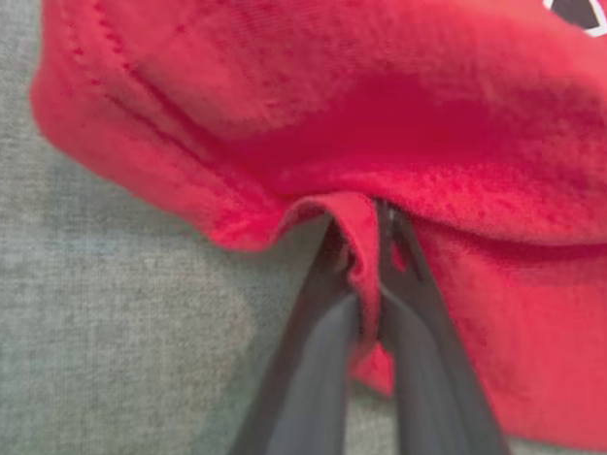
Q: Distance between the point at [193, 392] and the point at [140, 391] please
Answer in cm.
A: 1.0
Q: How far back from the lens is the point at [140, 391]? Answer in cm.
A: 10.0
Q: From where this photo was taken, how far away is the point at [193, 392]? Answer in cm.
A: 10.3
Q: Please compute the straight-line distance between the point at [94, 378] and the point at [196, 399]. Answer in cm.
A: 2.0
